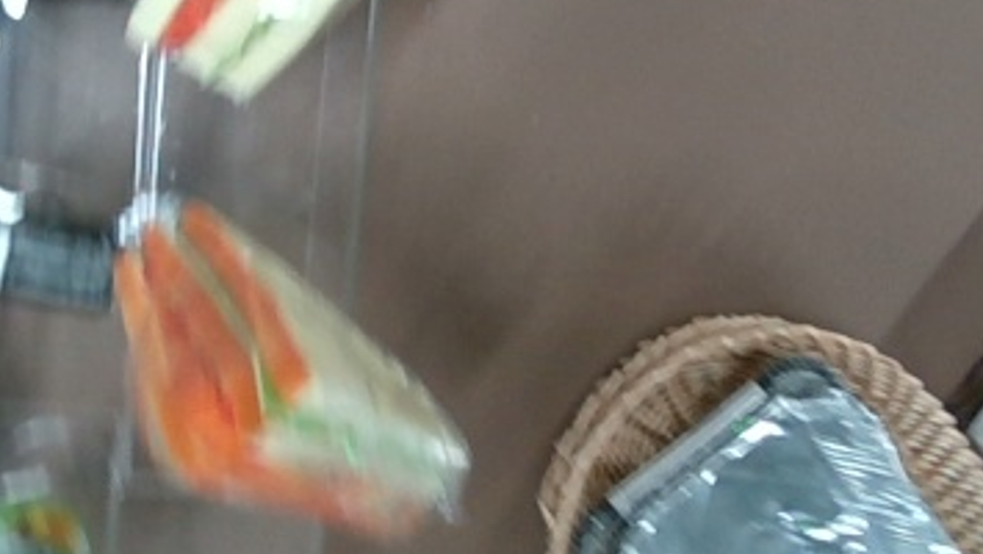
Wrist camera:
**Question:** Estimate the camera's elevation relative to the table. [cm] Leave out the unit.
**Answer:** 53.4

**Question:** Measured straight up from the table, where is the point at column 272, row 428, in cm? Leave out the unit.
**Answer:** 25.1

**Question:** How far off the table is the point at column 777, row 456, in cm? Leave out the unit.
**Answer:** 6.4

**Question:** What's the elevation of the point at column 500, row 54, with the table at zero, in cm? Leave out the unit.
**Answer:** 0.0

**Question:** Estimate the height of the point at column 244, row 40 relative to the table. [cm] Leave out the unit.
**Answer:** 17.0

